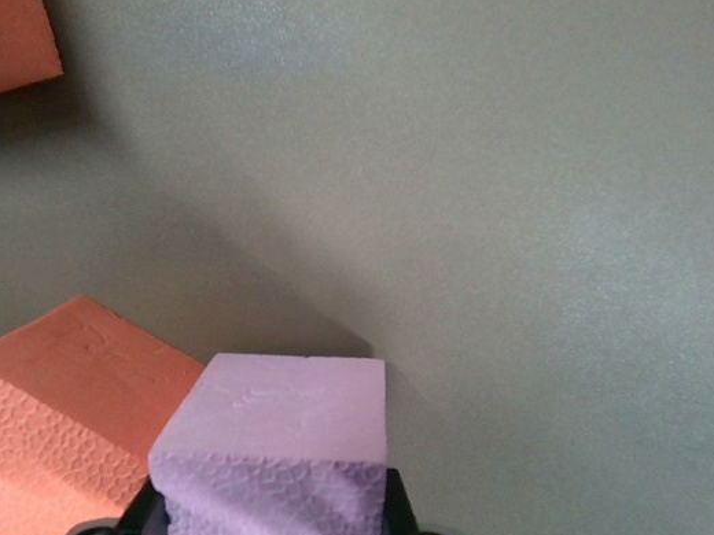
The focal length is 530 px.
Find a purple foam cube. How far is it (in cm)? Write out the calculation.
Pixel: (268, 461)
Edges: (162, 493), (383, 493)
Apparent size = 383 - 162 = 221 px
Real size: about 5.4 cm
Distance from the camera = focal length * real size / apparent size = 530 * 5.4 / 221 = 13.0 cm
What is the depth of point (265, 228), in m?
0.18
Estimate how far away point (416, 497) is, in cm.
20.6
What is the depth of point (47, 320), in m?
0.18
